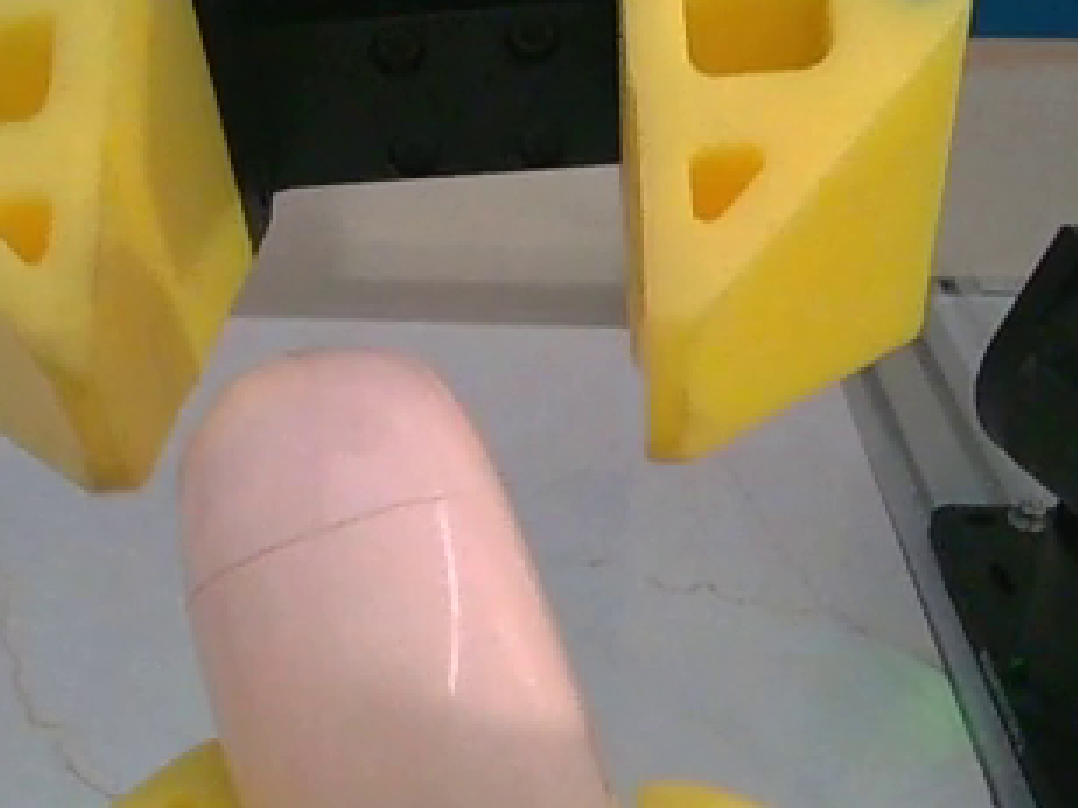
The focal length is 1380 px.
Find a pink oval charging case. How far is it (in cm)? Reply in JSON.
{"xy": [386, 732], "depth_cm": 6.9}
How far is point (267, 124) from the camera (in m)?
0.17
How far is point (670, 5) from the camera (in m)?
0.10
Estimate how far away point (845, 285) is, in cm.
10.3
